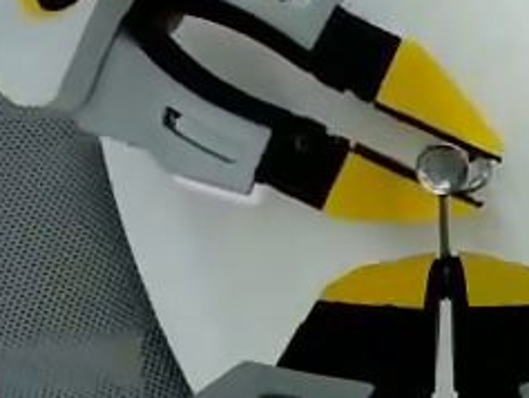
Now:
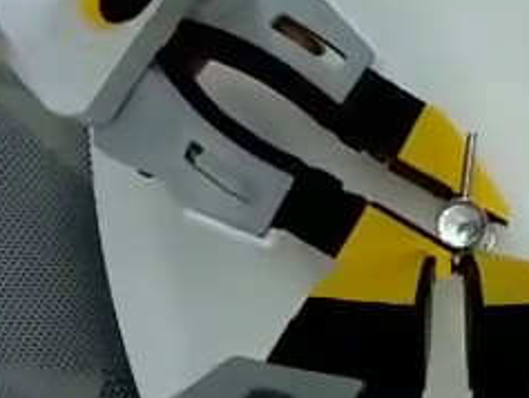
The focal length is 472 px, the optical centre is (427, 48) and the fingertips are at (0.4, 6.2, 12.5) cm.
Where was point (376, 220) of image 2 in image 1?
[359, 165]
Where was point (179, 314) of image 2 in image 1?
[201, 274]
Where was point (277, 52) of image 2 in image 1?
[241, 2]
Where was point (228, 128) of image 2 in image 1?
[205, 86]
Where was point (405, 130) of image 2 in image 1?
[381, 71]
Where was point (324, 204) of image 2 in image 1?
[304, 158]
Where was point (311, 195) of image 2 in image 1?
[288, 149]
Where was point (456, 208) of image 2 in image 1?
[437, 154]
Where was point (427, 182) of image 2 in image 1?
[411, 120]
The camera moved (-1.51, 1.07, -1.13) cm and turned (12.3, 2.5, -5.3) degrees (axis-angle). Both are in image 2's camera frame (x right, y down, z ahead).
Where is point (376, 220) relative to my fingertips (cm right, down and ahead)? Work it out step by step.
Same point in image 1: (359, 165)
Lens distortion: small
With the camera's turn undone = (359, 165) rotated by (-12.3, -2.5, 5.3) degrees = (315, 273)
Disparity in x = 315 - 376 = -61 px
Pixels from centre = 315 - 427 = -112 px
Depth = (focal length × move right - pixels from centre × move ahead) / disparity = (472 × (-1.51) - (-112) × (-1.13)) / (-61) = (-712.72 - 126.56) / (-61) = -839.28 / (-61) = 13.8 cm
Right of the camera ≈ -1.6 cm
Down from the camera ≈ 5.3 cm
From the fingertips = (right, down, depth) - fingertips = (-1.6, 5.3, 13.8) - (0.4, 6.2, 12.5) = (-2.0, -0.9, 1.3) cm
Between the fingers? maybe
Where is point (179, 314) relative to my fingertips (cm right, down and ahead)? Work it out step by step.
Same point in image 1: (201, 274)
Lens distortion: too large to triangulate
Estimated depth ≈ 16.5 cm
Right of the camera ≈ -11.1 cm
Down from the camera ≈ 11.9 cm
From the fingertips = (right, down, depth) - fingertips = (-11.1, 11.9, 16.5) - (0.4, 6.2, 12.5) = (-11.5, 5.7, 4.0) cm
Between the fingers? no
